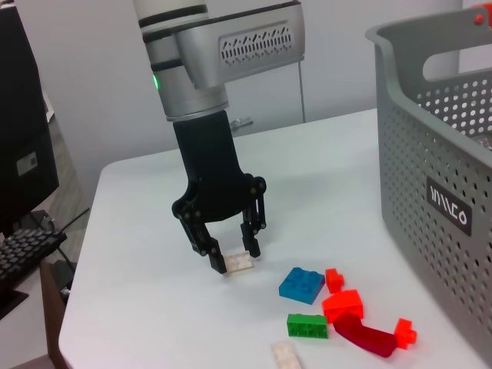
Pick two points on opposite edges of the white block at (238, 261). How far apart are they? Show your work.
Physical size ≈ 2.7 cm
Edges: (226, 265), (253, 258)
Size in pixels = √((253 − 226)² + (265 − 258)²) = 28 px
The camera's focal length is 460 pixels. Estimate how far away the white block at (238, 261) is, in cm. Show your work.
Depth = focal length × physical size ÷ size in pixels = 460 × 2.7 ÷ 28 = 44.4 cm
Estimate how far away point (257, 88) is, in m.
0.760
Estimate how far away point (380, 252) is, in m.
0.450
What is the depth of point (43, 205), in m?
2.160
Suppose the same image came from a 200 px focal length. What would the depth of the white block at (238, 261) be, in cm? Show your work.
Depth = focal length × physical size ÷ size in pixels = 200 × 2.7 ÷ 28 = 19.3 cm
